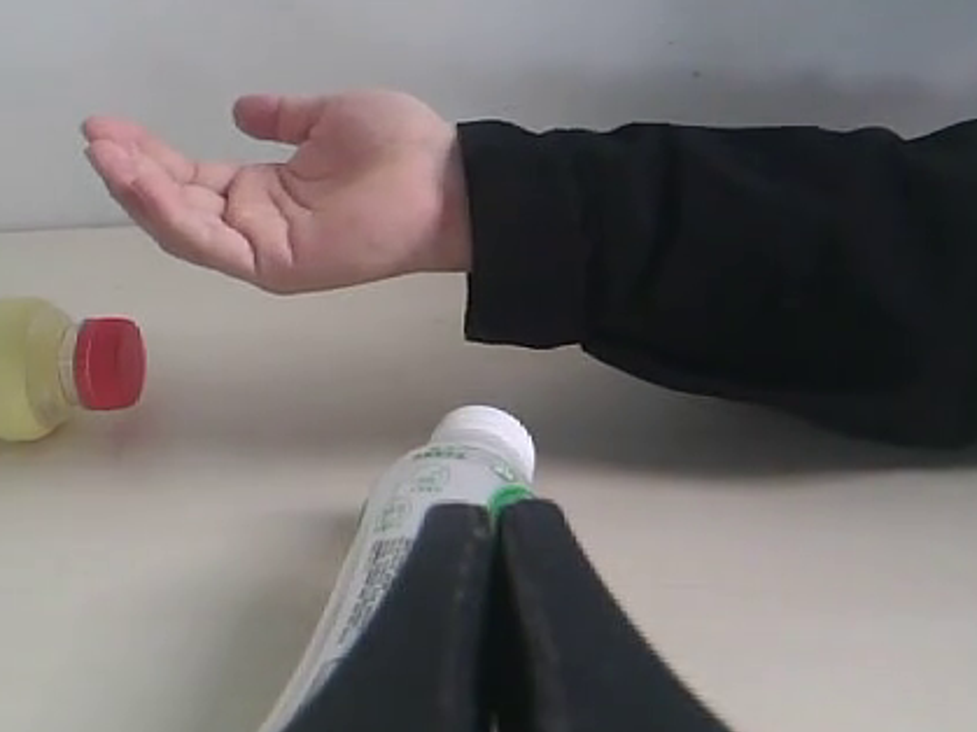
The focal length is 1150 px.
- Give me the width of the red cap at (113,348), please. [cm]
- 3.2 centimetres
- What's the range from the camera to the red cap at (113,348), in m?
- 0.497 metres
